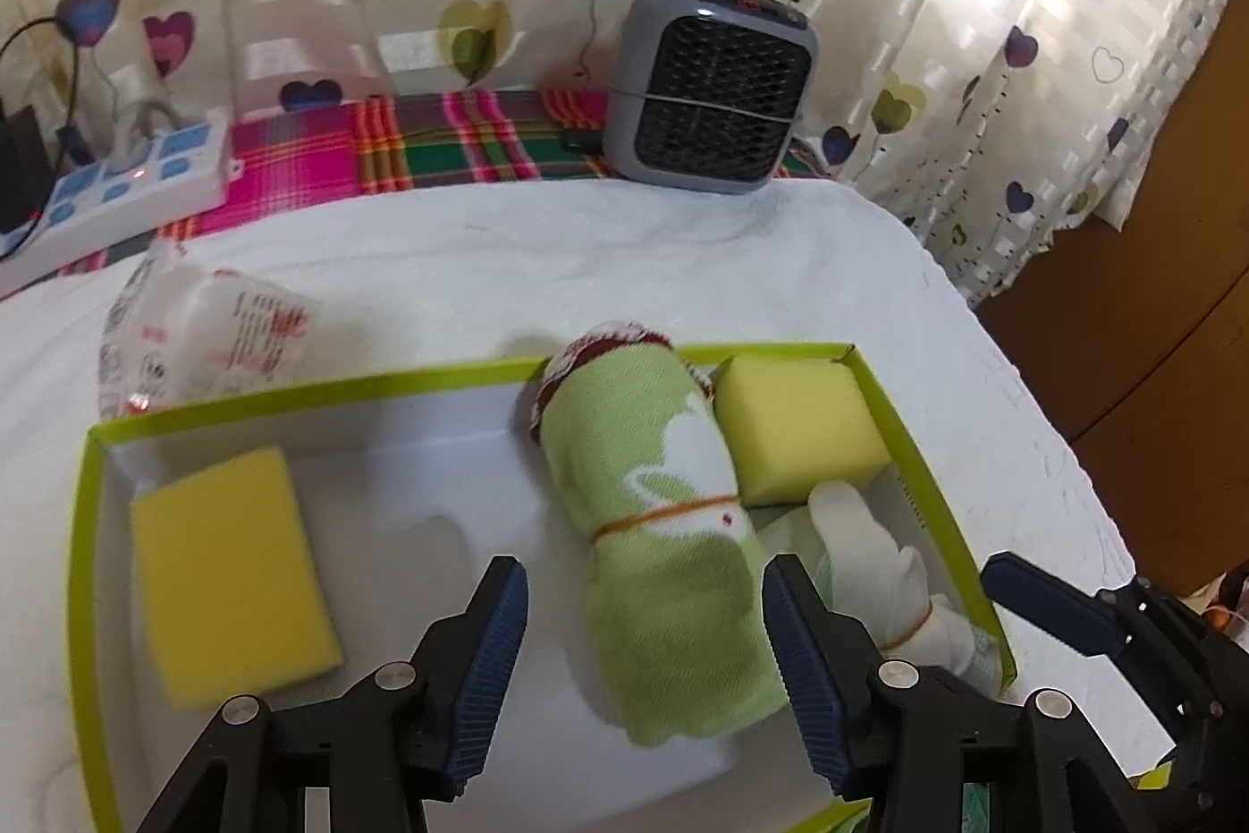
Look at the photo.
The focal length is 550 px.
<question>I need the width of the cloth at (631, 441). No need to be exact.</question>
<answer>~4 centimetres</answer>
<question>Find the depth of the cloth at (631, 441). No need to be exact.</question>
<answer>~14 centimetres</answer>
